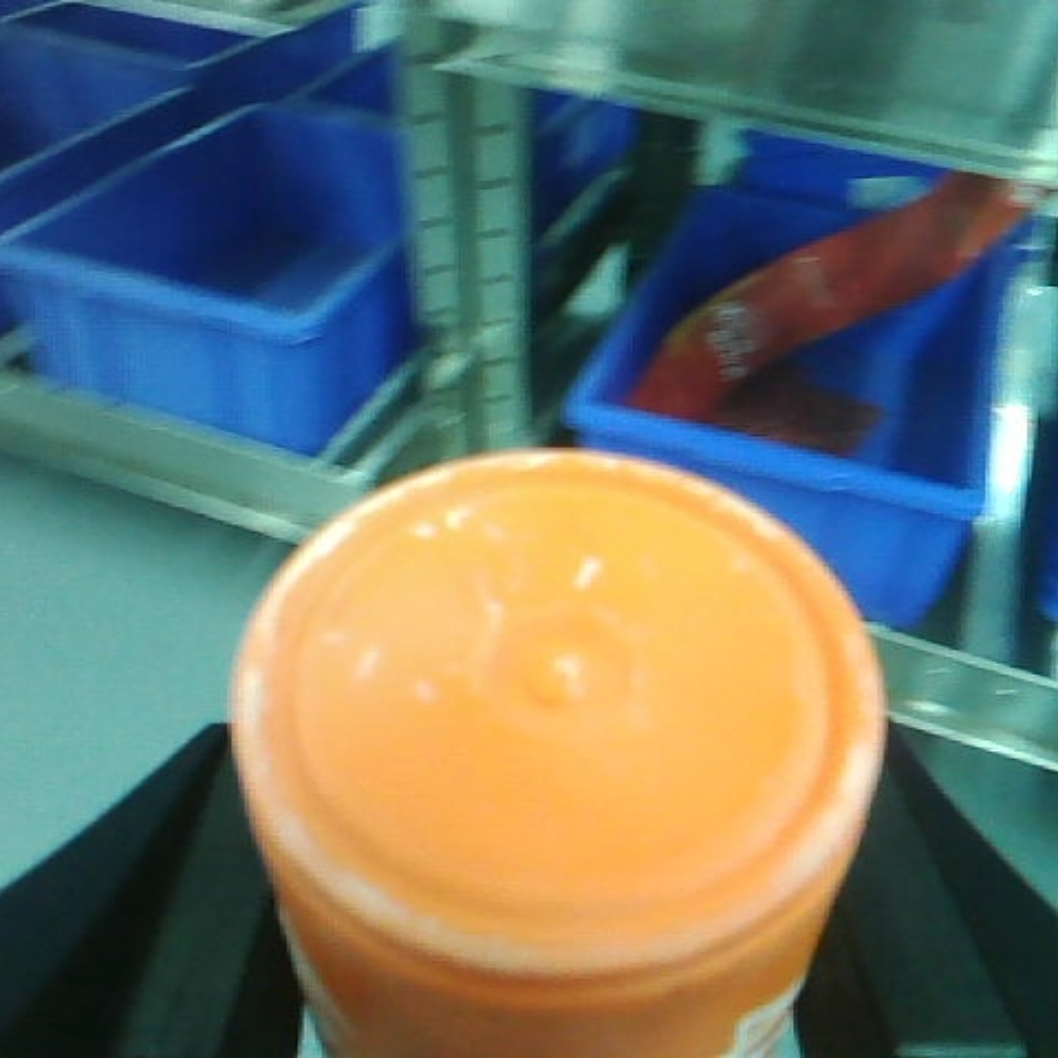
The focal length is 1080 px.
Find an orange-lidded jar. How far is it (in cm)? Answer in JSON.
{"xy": [558, 686], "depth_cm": 8.8}
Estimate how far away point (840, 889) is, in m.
0.092
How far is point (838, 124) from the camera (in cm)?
66.1
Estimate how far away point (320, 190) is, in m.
1.469
